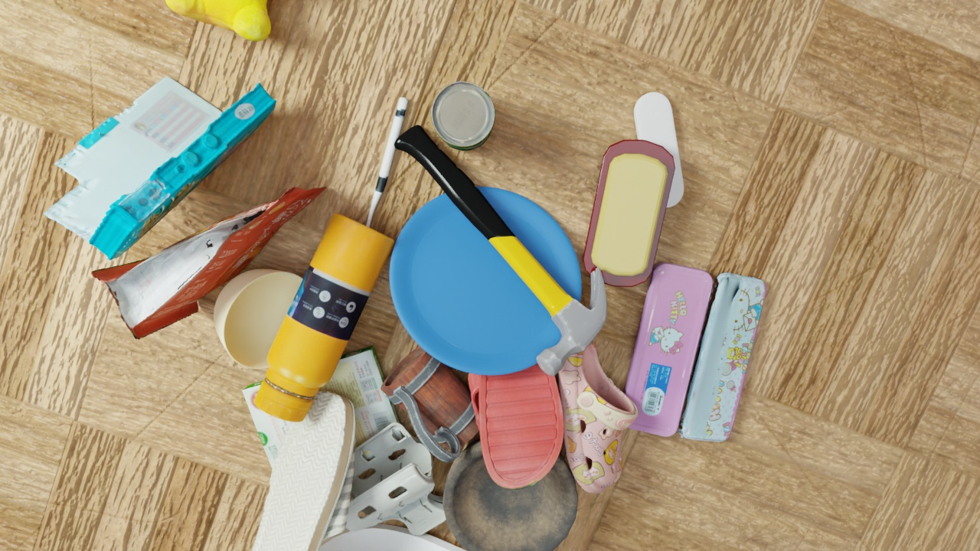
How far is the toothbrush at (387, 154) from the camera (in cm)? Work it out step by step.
Opposite edges: (404, 97), (369, 227)
Physical size across the line of sight ≈ 16.0 cm
Apparent size = √((404 - 369)² + (227 - 97)²) = 135 px
Focal length ≈ 700 px
Depth = focal length × physical size / apparent size = 700 × 16.0 / 135 = 83.0 cm
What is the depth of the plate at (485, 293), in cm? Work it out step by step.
Opposite edges: (388, 278), (582, 278)
Physical size across the line of sight ≈ 22.4 cm
Apparent size = 582 - 388 = 194 px
Depth = focal length × physical size / apparent size = 700 × 22.4 / 194 = 80.8 cm
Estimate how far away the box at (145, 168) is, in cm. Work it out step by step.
Opposite edges: (88, 243), (261, 85)
Physical size across the line of sight ≈ 24.7 cm
Apparent size = √((261 - 88)² + (243 - 85)²) = 234 px
Depth = focal length × physical size / apparent size = 700 × 24.7 / 234 = 73.9 cm
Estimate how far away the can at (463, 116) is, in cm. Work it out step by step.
Opposite edges: (463, 81), (463, 150)
Physical size across the line of sight ≈ 7.5 cm
Apparent size = 150 - 81 = 69 px
Depth = focal length × physical size / apparent size = 700 × 7.5 / 69 = 76.1 cm
